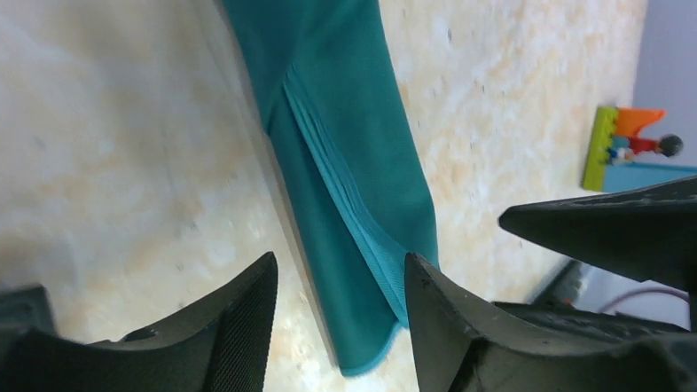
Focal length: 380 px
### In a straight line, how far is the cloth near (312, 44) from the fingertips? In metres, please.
0.097 metres.

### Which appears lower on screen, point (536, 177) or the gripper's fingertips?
The gripper's fingertips.

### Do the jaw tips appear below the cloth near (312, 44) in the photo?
Yes.

